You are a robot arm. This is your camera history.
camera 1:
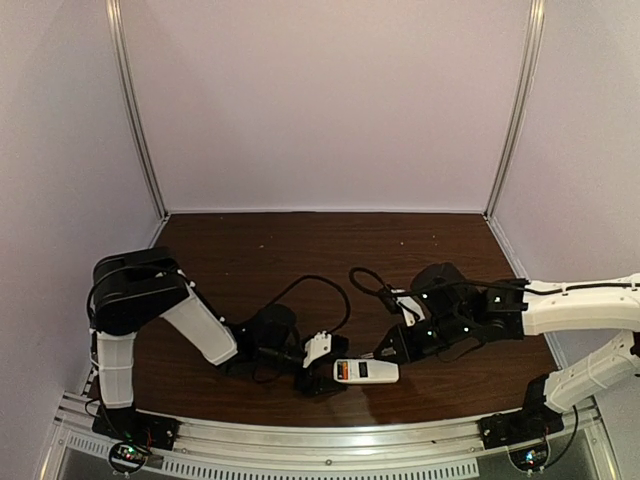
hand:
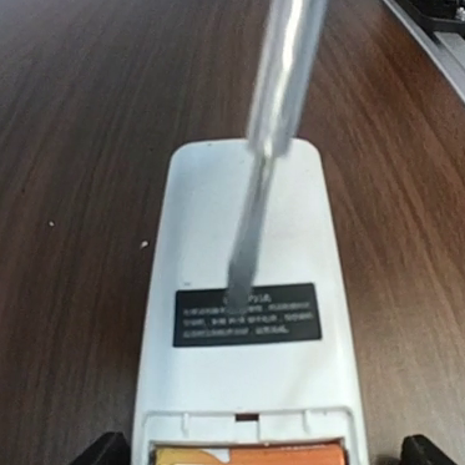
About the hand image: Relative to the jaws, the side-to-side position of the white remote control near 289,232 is 7 mm right.
